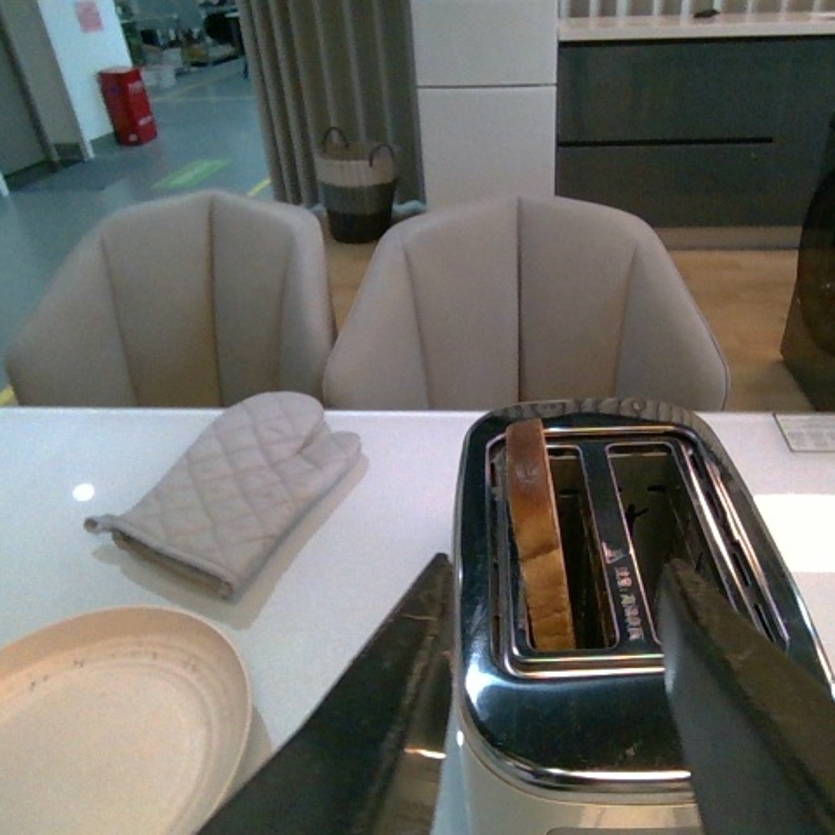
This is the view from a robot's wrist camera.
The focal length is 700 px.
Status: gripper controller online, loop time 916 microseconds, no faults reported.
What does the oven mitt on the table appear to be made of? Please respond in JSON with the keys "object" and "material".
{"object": "oven mitt", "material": "quilted fabric"}
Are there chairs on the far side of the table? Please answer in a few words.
Yes, there are chairs there.
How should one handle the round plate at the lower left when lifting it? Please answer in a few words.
Grasp it by the rim and keep it level.
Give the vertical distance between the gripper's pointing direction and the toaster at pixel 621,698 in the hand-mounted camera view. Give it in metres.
To line the gripper up with the toaster at pixel 621,698 in its own frame, it must move 0.152 m down.
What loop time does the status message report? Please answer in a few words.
916 microseconds
